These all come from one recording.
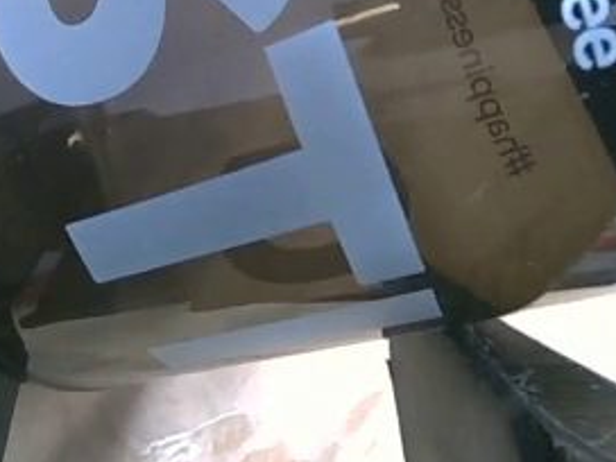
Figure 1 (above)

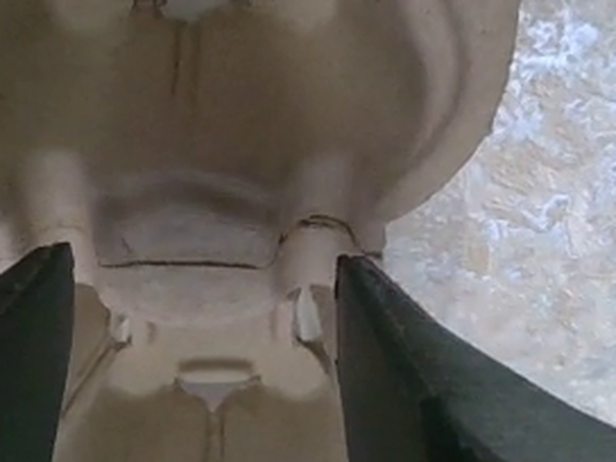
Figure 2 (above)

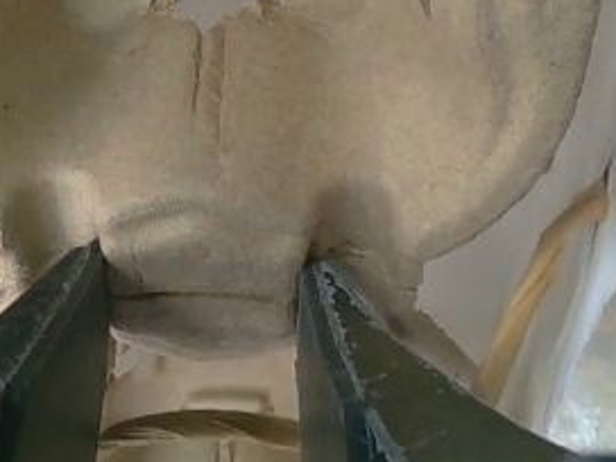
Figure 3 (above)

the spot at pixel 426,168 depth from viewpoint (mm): 134
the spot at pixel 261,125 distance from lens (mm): 140
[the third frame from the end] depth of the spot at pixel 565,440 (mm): 78
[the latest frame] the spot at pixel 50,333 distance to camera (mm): 104
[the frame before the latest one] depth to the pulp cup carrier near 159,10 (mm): 170
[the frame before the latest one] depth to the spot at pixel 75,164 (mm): 151
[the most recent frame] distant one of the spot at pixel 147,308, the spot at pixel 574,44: spot at pixel 147,308
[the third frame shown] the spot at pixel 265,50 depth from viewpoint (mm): 145
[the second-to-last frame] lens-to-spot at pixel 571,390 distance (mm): 247
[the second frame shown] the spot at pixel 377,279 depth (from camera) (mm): 128
